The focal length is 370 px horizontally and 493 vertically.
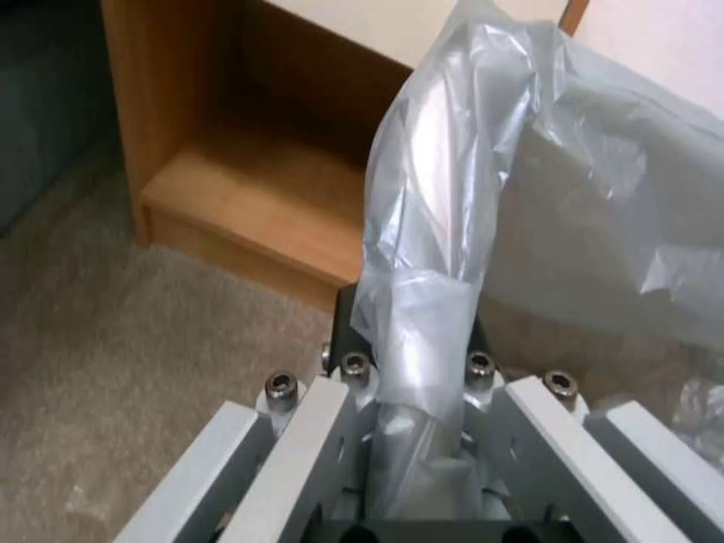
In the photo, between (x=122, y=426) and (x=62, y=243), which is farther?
(x=62, y=243)

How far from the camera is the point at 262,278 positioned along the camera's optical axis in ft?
1.646

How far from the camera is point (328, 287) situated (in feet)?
1.593

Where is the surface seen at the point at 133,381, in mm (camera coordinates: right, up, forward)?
(-256, -94, 411)

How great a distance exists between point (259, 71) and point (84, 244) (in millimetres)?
335

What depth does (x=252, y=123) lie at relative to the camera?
57.8cm

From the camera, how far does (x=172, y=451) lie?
38.6cm

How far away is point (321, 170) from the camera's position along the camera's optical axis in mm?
562

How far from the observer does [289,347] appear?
475mm

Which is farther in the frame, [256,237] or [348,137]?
[348,137]

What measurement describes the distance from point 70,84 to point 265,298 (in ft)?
1.060

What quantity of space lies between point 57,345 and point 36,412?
6.1 centimetres

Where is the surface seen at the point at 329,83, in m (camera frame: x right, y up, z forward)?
(-0.054, 0.238, 0.627)

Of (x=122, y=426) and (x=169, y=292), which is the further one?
(x=169, y=292)

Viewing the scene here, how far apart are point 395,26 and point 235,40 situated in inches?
15.58

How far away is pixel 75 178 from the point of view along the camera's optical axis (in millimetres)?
518

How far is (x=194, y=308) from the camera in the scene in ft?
1.557
